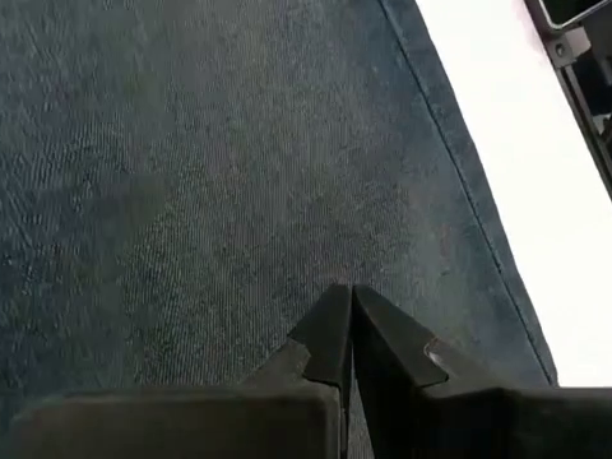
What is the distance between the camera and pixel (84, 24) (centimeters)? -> 14.2 cm
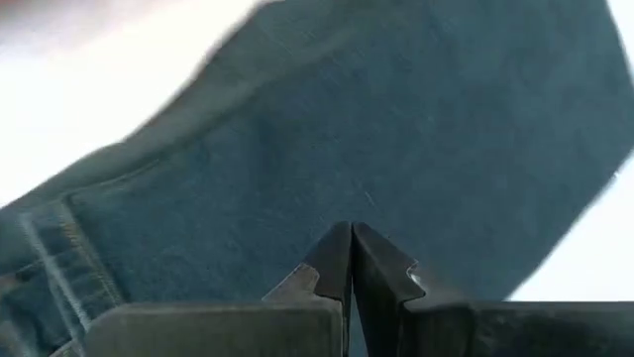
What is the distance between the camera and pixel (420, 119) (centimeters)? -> 24.1 cm
